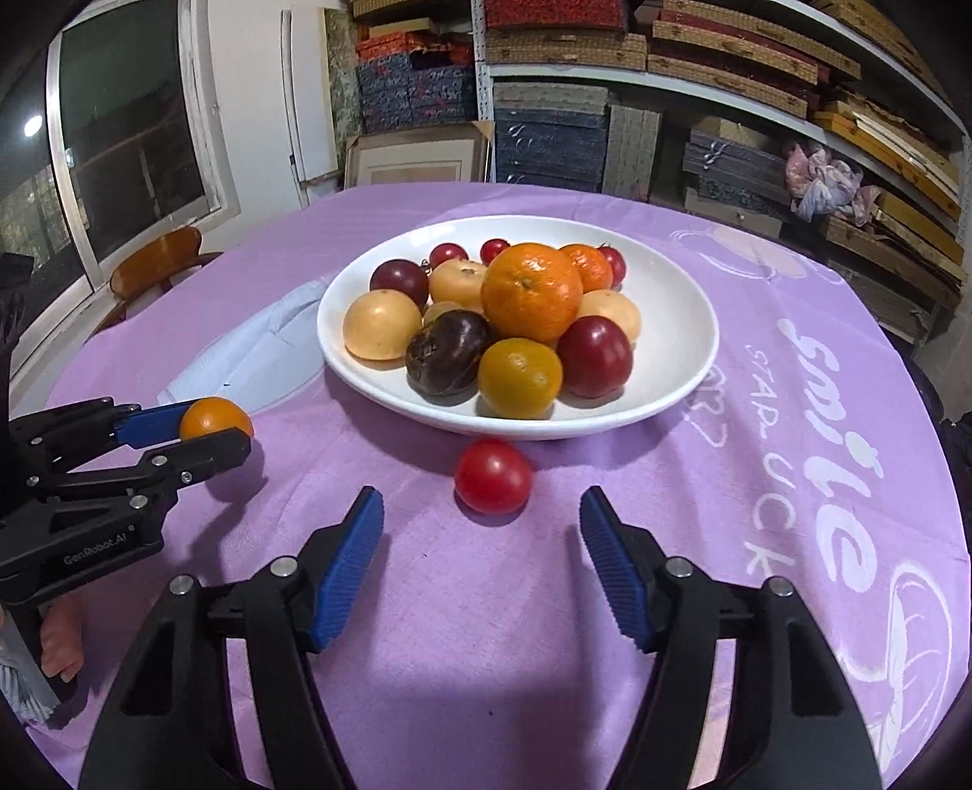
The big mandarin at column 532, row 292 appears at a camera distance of 157 mm.
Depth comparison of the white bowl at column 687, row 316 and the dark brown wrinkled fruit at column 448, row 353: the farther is the white bowl.
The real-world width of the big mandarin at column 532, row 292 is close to 47 mm.
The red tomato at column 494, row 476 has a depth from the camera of 143 mm.
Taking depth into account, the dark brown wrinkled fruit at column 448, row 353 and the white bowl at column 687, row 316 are 159 mm apart.
